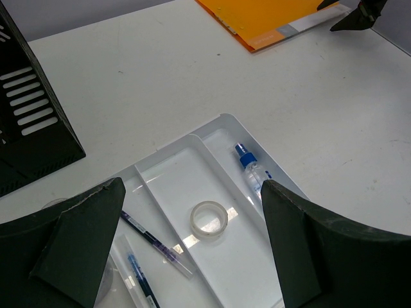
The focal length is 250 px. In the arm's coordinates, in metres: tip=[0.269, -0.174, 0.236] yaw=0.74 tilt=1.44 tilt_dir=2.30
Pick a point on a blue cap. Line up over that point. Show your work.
Blue cap: at (249, 159)
Going straight down, the gripper lands at: (185, 254)
Offset right in the picture: about 0.090 m
Offset up in the picture: about 0.134 m
Picture right, in the arm's axes = (cos(yaw), sin(yaw)) = (cos(0.74), sin(0.74)) = (0.738, 0.674)
Picture up, in the arm's axes = (-sin(yaw), cos(yaw)) = (-0.674, 0.738)
Move = offset right * picture right + offset up * picture up = 0.090 * (0.738, 0.674) + 0.134 * (-0.674, 0.738) = (-0.024, 0.160) m
Target = tip + move = (0.269, -0.174) + (-0.024, 0.160) = (0.245, -0.014) m
Length of the move = sqrt((-0.024)^2 + 0.160^2) = 0.162 m
Lined up to begin with (within 0.02 m)? 0.162 >= 0.02, so no
